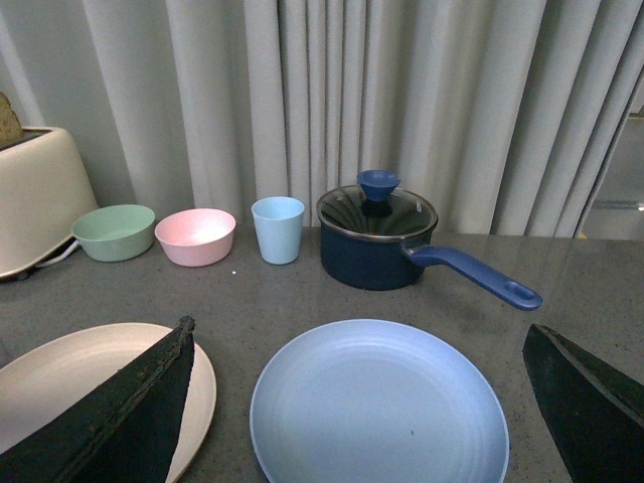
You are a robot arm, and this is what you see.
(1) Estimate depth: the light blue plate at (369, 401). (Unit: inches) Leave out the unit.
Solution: 15.3
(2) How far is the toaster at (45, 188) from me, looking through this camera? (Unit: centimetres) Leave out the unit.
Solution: 58.3
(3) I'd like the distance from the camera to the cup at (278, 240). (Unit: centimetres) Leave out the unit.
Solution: 58.2
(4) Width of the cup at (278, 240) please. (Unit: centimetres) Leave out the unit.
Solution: 6.6
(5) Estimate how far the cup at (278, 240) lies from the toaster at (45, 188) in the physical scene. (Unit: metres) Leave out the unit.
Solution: 0.351
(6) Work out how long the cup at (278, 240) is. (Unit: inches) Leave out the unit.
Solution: 4.3
